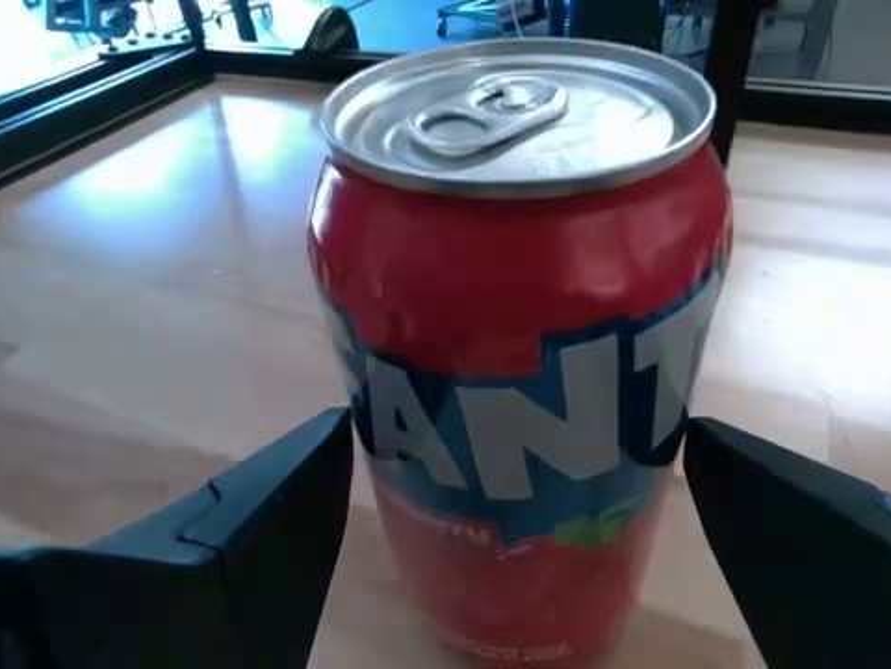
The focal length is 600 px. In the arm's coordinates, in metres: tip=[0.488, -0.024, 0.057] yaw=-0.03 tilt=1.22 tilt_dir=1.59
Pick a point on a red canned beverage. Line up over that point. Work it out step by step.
Red canned beverage: pixel (522, 216)
Spot straight below the gripper: (533, 437)
Gap right in the image ≈ 0.000 m
Gap up in the image ≈ -0.009 m (measured parallel to the ground, though from here the point appears above the landing spot)
Image right, in the arm's axes = (cos(yaw), sin(yaw)) = (cos(-0.03), sin(-0.03)) = (1.000, -0.030)
Image up, in the arm's axes = (-sin(yaw), cos(yaw)) = (0.030, 1.000)
Move = gap right × image right + gap up × image up = 0.000 × (1.000, -0.030) + (-0.009) × (0.030, 1.000) = (0.000, -0.009) m
Target = tip + move = (0.488, -0.024) + (0.000, -0.009) = (0.488, -0.033) m
Length of the move = √(0.000² + (-0.009)²) = 0.009 m
Lined up to begin with (within 0.02 m)? 0.009 < 0.02, so yes
